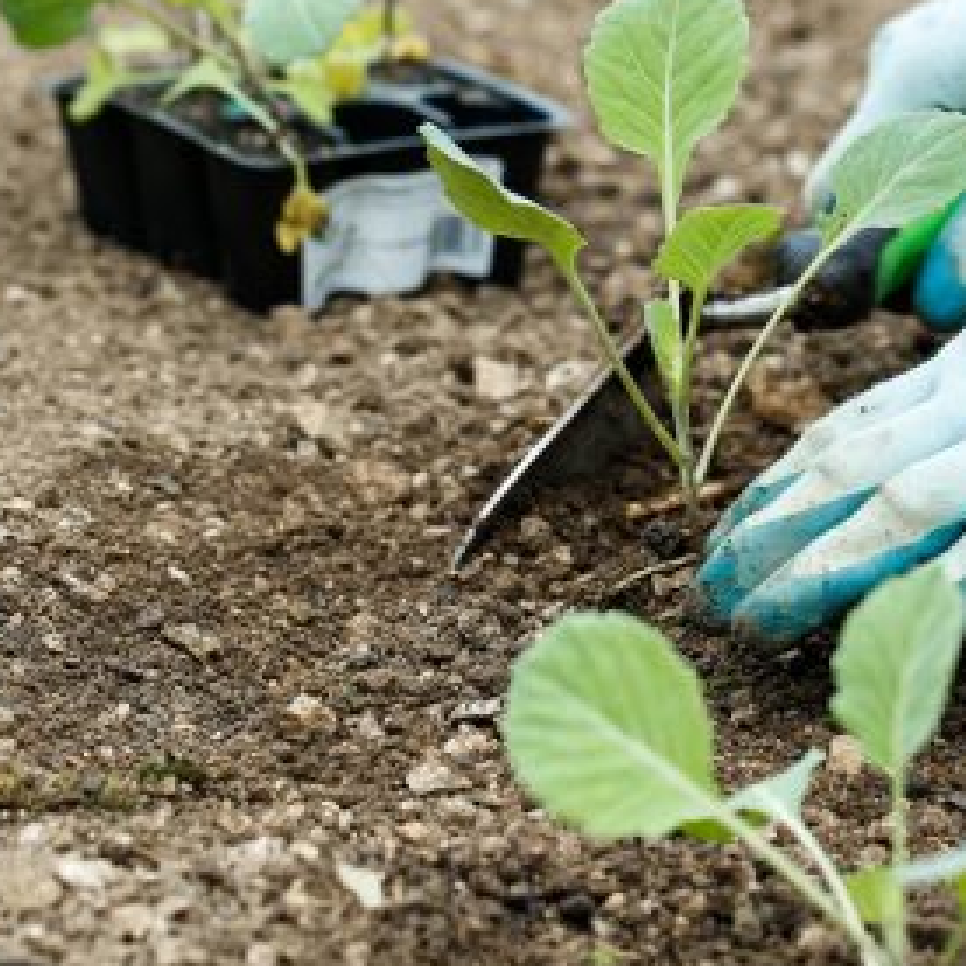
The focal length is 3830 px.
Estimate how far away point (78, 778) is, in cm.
99.7
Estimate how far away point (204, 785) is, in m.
1.007
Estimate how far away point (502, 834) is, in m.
0.987
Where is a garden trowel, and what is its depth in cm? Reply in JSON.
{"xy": [813, 309], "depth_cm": 117.2}
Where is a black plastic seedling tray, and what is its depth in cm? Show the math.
Position in the image: (253, 187)
Edge pixels: (82, 197), (544, 152)
Apparent size = sqrt((544 - 82)**2 + (197 - 152)**2) = 464 px
Actual size ~ 15.7 cm
Depth = focal length * actual size / apparent size = 3830 * 15.7 / 464 = 129.6 cm
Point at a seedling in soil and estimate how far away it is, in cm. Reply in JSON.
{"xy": [666, 778], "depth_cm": 89.7}
